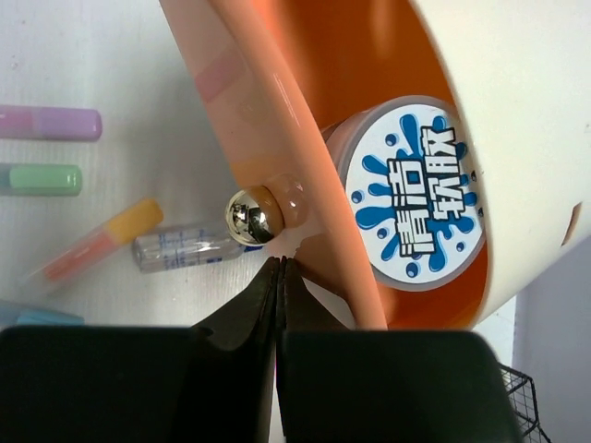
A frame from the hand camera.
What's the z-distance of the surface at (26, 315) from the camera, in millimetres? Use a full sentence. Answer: The camera is separated from the surface at (26, 315) by 278 mm.
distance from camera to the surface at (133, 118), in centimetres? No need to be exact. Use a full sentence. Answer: From the viewpoint of this photo, the surface at (133, 118) is 31 cm away.
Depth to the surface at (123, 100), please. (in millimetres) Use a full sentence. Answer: The estimated depth of the surface at (123, 100) from the camera is 304 mm.
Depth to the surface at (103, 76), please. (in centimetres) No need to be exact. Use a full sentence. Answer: From the lens, the surface at (103, 76) is about 30 cm away.
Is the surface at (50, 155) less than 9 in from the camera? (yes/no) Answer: no
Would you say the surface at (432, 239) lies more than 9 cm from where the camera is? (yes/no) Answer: yes
